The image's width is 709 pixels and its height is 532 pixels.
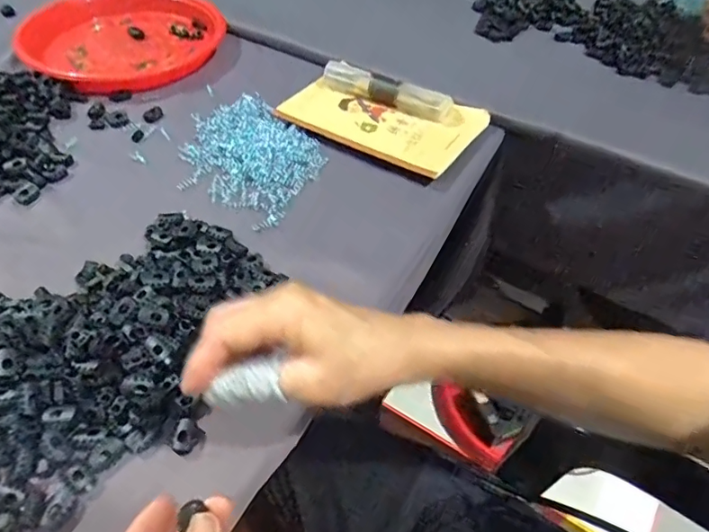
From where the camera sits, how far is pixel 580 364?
1.009 ft

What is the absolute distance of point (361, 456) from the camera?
0.462 meters

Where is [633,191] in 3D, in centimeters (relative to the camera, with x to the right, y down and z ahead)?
(31.3, -8.3, 58.2)

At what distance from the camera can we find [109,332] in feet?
1.202

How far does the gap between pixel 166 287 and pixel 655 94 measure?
0.695 meters

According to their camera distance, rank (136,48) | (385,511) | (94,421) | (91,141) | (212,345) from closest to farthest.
(212,345), (94,421), (385,511), (91,141), (136,48)

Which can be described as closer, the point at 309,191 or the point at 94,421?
the point at 94,421

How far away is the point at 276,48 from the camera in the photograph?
2.378 ft

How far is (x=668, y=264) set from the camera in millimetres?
643

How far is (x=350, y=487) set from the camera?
450 millimetres

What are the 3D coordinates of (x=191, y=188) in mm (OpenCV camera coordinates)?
(-164, -78, 523)

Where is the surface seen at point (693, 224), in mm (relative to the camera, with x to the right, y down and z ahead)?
(378, -47, 579)

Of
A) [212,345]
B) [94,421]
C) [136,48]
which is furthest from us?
[136,48]

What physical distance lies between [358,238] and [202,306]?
189mm

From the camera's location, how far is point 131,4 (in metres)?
0.714

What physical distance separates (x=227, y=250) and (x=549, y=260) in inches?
19.48

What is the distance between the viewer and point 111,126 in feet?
1.935

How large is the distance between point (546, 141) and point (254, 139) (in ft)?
1.090

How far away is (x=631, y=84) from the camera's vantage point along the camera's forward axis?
725 millimetres

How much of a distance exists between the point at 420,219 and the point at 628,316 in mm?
396

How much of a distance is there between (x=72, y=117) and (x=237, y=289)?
345 millimetres

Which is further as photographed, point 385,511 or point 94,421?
point 385,511

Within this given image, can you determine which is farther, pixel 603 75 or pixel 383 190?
pixel 603 75
